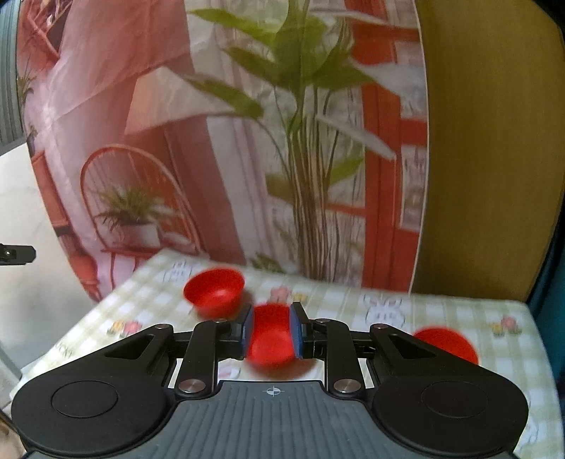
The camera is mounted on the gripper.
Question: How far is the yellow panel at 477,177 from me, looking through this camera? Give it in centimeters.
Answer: 35.3 centimeters

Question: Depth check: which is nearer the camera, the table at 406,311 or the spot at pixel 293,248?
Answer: the table at 406,311

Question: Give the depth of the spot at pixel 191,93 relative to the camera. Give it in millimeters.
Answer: 440 millimeters

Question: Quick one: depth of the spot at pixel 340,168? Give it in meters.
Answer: 0.444 meters

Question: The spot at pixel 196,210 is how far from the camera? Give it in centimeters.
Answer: 62.9 centimeters

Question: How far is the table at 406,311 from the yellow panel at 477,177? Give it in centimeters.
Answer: 28.2 centimeters

